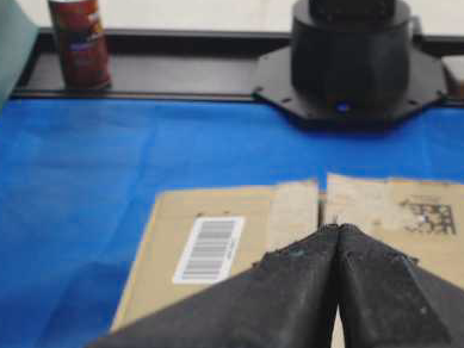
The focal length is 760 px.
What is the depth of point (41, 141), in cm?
69.1
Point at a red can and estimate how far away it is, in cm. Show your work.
Location: (78, 18)
Opposite edges: (56, 43), (103, 34)
Size in the image = √((103 − 56)² + (43 − 34)²) = 48 px
Real size ≈ 4.7 cm
Depth = focal length × real size / size in the image = 760 × 4.7 / 48 = 74.4 cm
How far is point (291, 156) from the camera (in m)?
0.681
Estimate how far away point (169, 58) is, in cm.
86.8
